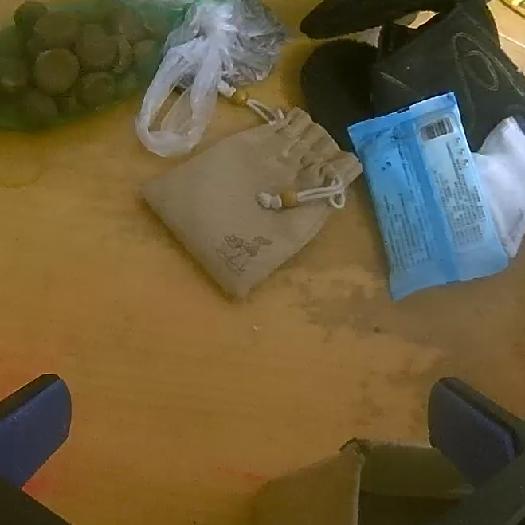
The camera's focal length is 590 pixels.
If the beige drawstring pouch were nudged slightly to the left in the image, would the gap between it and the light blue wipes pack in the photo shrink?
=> no
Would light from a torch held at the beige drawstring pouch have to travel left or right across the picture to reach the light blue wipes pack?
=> right
